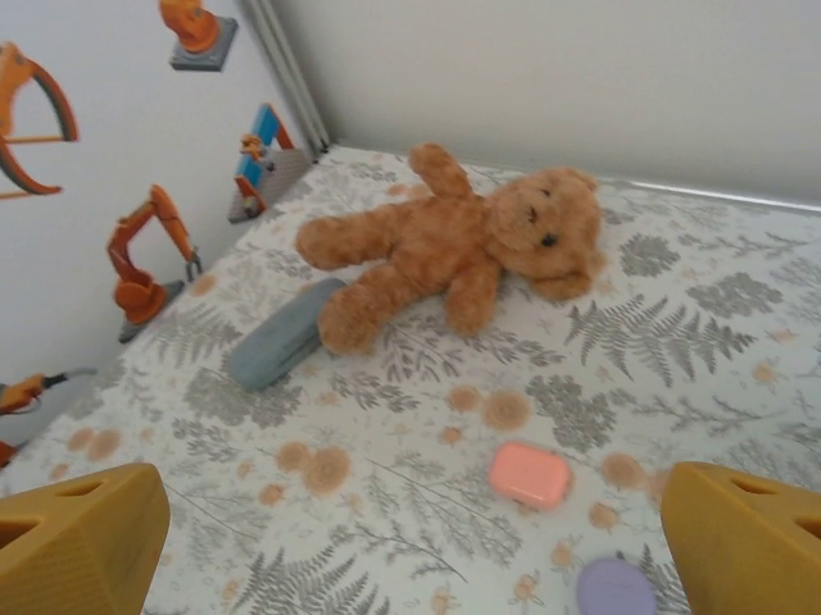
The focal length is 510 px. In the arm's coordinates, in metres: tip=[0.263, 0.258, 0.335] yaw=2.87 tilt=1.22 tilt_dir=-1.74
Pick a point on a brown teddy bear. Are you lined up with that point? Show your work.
Brown teddy bear: at (449, 250)
Going straight down, the gripper lands: below the image
Gap right in the image ≈ -0.033 m
Gap up in the image ≈ 0.359 m
Image right, in the arm's axes = (cos(yaw), sin(yaw)) = (cos(2.87), sin(2.87)) = (-0.963, 0.268)
Image up, in the arm's axes = (-sin(yaw), cos(yaw)) = (-0.268, -0.963)
Move = gap right · image right + gap up · image up = -0.033 · (-0.963, 0.268) + 0.359 · (-0.268, -0.963) = (-0.064, -0.355) m
Goal = tip + move = (0.263, 0.258) + (-0.064, -0.355) = (0.199, -0.097) m
Length of the move = √((-0.064)² + (-0.355)²) = 0.361 m
Lined up (within 0.02 m)? 0.361 ≥ 0.02, so no
